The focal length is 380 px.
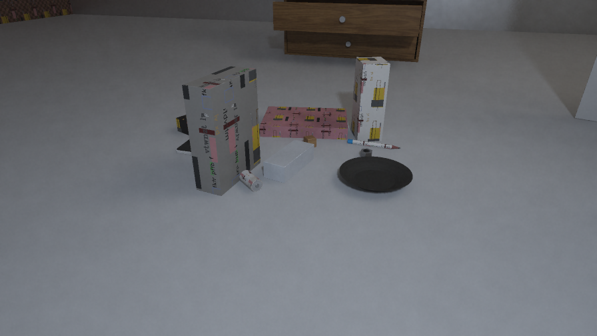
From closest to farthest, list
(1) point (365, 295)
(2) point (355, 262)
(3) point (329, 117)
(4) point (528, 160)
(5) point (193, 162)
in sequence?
(1) point (365, 295) < (2) point (355, 262) < (5) point (193, 162) < (4) point (528, 160) < (3) point (329, 117)

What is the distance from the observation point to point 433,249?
2.004 feet

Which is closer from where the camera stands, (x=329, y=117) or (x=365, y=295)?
(x=365, y=295)

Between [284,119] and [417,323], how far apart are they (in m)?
0.674

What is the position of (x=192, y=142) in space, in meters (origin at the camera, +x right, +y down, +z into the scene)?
(-0.199, -0.048, 0.720)

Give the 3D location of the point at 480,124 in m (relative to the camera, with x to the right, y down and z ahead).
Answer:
(0.520, -0.125, 1.098)

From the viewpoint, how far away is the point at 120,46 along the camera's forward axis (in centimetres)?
214.4

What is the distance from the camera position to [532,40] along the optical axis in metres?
2.364

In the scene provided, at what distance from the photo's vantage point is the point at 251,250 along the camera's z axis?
0.608m

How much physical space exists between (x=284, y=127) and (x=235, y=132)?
260 millimetres

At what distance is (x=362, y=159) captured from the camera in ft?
2.804

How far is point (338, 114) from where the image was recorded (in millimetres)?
1077

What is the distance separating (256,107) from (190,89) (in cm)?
17.6

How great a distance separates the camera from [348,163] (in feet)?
2.744

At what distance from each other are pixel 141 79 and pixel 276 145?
83.9cm

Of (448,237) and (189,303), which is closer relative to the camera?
(189,303)

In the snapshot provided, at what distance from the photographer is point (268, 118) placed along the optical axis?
3.433 feet

